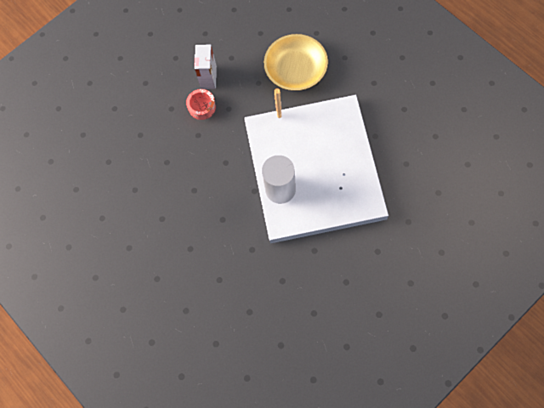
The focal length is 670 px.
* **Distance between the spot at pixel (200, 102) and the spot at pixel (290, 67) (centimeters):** 13.4
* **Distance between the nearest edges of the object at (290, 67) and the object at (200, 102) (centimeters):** 7.9
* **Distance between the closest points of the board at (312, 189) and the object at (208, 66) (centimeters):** 6.7
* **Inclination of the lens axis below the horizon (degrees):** 71
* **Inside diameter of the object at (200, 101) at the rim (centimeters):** 3.0
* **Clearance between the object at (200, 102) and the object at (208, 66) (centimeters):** 0.9
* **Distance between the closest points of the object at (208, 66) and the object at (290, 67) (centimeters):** 6.8
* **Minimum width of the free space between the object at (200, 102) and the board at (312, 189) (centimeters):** 4.6
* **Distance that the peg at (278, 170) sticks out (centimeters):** 6.7
